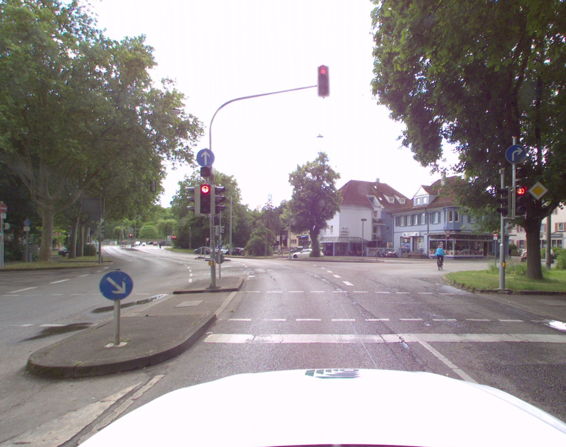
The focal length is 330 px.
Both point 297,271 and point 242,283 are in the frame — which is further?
point 297,271

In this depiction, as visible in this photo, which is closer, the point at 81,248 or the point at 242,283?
the point at 242,283

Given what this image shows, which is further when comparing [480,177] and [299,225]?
[299,225]

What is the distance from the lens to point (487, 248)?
43.1 meters

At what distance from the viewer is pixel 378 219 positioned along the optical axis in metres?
59.1

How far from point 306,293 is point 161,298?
4.29 metres

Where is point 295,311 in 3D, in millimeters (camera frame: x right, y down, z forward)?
(319, 1958, 7391)

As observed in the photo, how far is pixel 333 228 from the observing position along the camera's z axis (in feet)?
191

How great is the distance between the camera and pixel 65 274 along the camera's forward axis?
20179 millimetres

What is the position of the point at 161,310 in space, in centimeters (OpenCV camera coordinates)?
(-279, 204, 817)

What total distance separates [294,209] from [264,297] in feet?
103

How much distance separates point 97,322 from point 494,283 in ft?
41.6

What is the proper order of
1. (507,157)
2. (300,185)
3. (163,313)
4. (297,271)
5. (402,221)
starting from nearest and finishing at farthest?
(163,313) → (507,157) → (297,271) → (300,185) → (402,221)

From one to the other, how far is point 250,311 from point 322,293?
328cm

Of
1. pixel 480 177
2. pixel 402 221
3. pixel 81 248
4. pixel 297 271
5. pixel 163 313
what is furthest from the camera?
pixel 402 221

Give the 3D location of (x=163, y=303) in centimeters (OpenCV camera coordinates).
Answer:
(-313, 214, 930)

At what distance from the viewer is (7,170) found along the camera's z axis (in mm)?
28173

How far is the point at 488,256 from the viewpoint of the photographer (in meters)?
37.5

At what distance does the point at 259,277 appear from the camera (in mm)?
16085

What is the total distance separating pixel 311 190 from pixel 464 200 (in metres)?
20.7

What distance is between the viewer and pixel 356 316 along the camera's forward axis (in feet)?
22.3

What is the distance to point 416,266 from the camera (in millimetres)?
24859

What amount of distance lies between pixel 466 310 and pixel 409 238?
162ft
